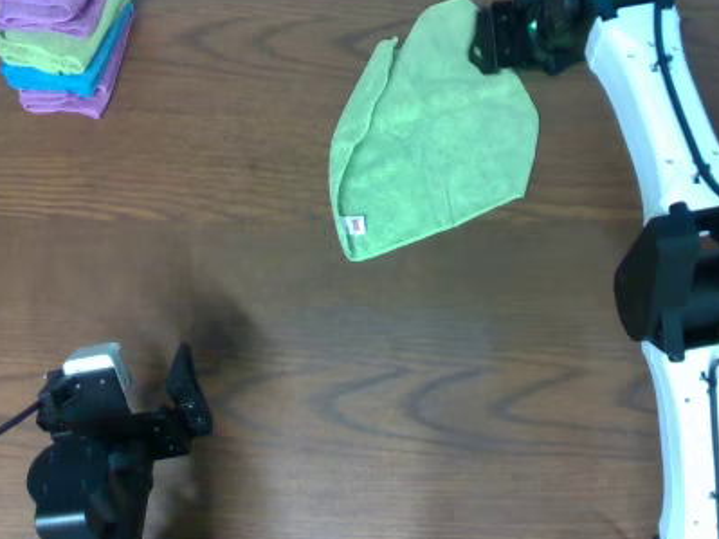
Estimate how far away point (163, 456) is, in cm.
73.7
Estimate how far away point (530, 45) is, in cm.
80.4
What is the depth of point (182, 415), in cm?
72.8
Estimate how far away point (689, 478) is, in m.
0.656
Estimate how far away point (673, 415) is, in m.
0.652
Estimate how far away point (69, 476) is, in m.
0.586
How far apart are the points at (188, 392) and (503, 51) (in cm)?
44.1
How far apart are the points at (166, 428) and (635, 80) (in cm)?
47.5
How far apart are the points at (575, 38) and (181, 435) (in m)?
0.478
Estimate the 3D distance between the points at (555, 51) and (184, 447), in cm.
50.2
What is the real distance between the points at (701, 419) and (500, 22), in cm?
41.8
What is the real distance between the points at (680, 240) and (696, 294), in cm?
6.9
